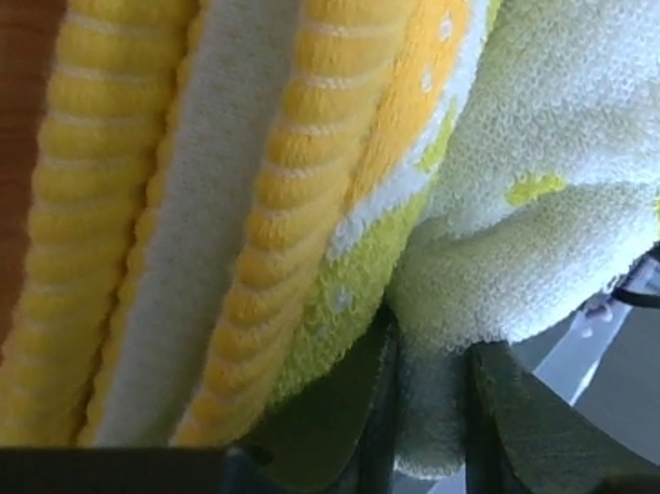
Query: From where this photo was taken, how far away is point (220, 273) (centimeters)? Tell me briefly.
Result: Point (220, 273) is at a depth of 8.2 cm.
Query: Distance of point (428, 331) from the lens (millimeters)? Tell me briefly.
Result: In this image, the depth of point (428, 331) is roughly 118 mm.
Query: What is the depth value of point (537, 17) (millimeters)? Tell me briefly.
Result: Looking through the camera, point (537, 17) is about 92 mm away.
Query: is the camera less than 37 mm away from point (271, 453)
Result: No
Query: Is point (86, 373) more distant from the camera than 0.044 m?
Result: Yes
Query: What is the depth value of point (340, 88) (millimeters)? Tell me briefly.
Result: From the viewpoint of this photo, point (340, 88) is 71 mm away.
